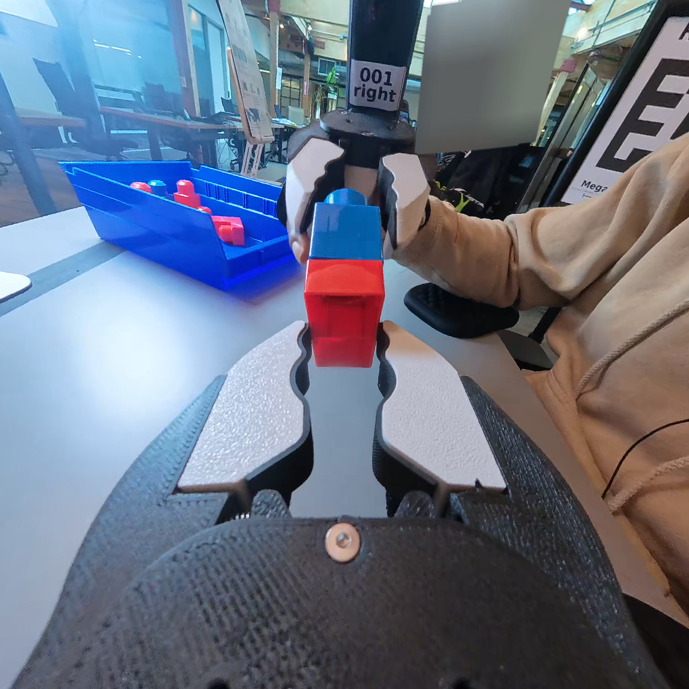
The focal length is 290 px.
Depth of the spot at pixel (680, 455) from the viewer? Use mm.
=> roughly 217 mm
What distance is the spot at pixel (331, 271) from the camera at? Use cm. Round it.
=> roughly 12 cm
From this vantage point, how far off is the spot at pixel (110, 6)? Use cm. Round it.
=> roughly 394 cm
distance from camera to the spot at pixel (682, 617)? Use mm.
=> roughly 181 mm
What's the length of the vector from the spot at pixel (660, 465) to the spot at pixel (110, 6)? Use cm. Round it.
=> roughly 690 cm
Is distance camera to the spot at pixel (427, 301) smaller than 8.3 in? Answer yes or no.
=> no
